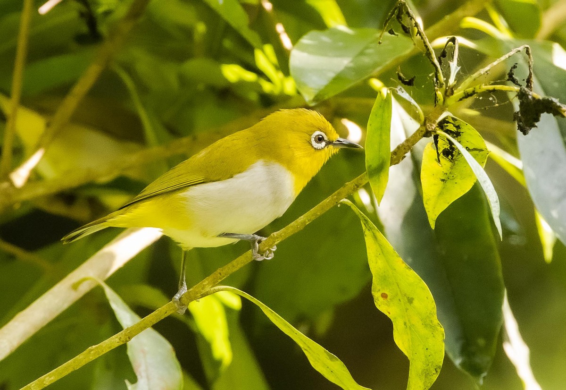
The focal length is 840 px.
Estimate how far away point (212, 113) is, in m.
0.386
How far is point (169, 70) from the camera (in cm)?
38.1
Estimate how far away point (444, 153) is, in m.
0.223
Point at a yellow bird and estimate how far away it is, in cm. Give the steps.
Pixel: (232, 185)
Opposite edges: (64, 242), (336, 133)
Apparent span = √((336 - 64)² + (242 - 133)²) = 293 px
Real span ≈ 10.2 cm
Distance from the camera = focal length × real span / apparent span = 840 × 10.2 / 293 = 29.2 cm
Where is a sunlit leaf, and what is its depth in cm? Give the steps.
Pixel: (447, 257)
Opposite edges: (395, 110), (490, 364)
Apparent span = √((490 - 395)² + (364 - 110)²) = 271 px
Real span ≈ 8.9 cm
Distance from the camera = focal length × real span / apparent span = 840 × 8.9 / 271 = 27.6 cm
